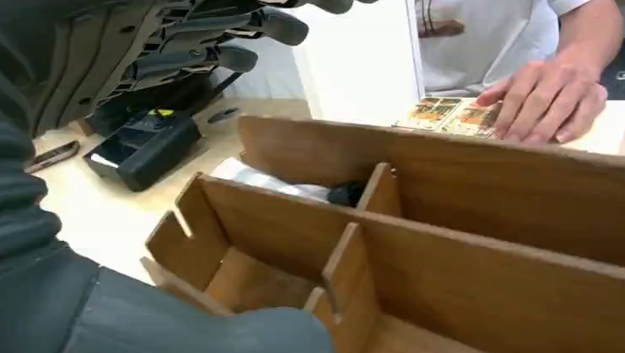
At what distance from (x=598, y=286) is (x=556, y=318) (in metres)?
0.018

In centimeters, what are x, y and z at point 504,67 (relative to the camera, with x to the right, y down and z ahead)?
(37.7, -21.4, 73.0)

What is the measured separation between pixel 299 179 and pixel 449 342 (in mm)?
97

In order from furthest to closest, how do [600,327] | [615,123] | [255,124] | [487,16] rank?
[487,16]
[615,123]
[255,124]
[600,327]

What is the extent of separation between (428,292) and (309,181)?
7.8 cm

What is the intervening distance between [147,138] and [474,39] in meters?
0.619

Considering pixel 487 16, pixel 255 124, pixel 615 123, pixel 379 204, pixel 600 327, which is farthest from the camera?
pixel 487 16

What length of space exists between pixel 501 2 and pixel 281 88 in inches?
16.43

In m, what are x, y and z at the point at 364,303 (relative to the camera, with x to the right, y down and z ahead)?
(0.020, 0.050, 0.145)

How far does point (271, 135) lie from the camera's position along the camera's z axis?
0.185 metres

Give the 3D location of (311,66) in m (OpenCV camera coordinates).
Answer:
(-0.001, -0.101, 0.335)

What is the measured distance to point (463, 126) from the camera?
41.1 cm

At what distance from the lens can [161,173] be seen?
509 millimetres

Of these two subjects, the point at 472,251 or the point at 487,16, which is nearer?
the point at 472,251

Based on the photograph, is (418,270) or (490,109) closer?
(418,270)

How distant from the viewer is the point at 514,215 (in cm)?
12.4

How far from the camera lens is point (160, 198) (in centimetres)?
46.1

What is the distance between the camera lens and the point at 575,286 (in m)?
0.095

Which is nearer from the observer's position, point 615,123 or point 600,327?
point 600,327

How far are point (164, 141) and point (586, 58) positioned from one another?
52.6cm

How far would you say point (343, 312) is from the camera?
133 mm

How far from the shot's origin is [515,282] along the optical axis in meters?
0.106

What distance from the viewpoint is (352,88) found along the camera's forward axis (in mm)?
385
